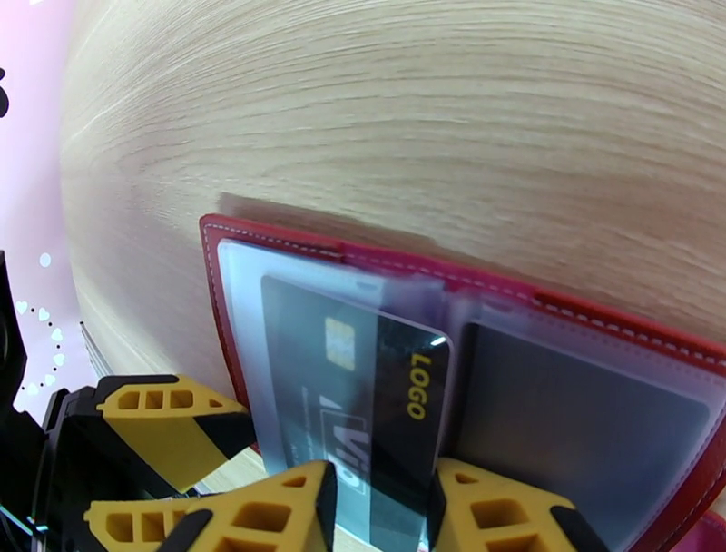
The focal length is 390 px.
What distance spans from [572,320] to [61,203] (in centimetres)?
63.9

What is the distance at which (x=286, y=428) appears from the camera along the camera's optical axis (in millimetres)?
120

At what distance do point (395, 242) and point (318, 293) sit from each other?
2.3 centimetres

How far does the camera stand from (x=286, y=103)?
0.089 metres

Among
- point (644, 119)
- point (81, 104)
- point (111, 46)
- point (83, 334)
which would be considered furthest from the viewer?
point (83, 334)

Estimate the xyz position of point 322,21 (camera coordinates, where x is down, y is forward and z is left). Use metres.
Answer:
(-0.064, 0.074, 0.013)

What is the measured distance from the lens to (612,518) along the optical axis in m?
0.069

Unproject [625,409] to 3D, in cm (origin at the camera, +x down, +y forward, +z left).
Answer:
(2.5, 6.1, -5.0)

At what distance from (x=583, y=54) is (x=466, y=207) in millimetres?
38

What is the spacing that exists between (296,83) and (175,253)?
0.100 metres

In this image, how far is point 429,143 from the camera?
71 mm

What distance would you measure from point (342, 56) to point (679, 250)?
0.079m

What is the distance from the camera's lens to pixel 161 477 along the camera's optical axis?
131 mm

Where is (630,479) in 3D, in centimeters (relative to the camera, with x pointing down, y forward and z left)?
(4.5, 6.3, -5.8)

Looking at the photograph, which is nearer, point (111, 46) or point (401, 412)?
point (401, 412)

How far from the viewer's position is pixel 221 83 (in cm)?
10.2

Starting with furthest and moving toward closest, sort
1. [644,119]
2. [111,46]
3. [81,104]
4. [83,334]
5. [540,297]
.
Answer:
[83,334], [81,104], [111,46], [540,297], [644,119]

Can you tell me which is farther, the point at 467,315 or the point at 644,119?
the point at 467,315

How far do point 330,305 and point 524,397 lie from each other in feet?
0.158

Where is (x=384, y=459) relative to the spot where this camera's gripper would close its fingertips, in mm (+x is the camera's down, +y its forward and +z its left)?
(-2, 5, 0)

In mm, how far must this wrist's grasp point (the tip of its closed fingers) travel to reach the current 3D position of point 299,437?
39

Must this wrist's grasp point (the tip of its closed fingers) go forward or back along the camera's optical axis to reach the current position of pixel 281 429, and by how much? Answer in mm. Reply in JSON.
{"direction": "forward", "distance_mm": 32}

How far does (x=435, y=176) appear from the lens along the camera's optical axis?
0.072 metres

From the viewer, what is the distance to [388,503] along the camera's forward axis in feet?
0.328

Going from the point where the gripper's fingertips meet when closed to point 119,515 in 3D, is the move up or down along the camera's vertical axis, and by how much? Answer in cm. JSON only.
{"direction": "down", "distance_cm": 1.9}

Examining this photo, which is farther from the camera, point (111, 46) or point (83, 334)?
point (83, 334)

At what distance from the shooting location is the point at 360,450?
10.0 cm
